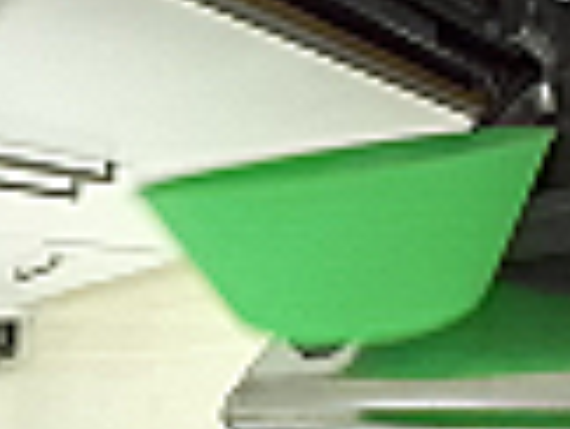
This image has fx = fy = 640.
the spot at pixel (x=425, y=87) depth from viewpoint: 71.9 centimetres
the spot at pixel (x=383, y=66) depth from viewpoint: 67.2 centimetres
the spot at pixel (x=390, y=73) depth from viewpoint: 69.0 centimetres
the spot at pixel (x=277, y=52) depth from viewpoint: 59.7 centimetres
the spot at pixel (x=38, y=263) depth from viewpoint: 161.3 centimetres
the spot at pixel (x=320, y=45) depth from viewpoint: 59.7 centimetres
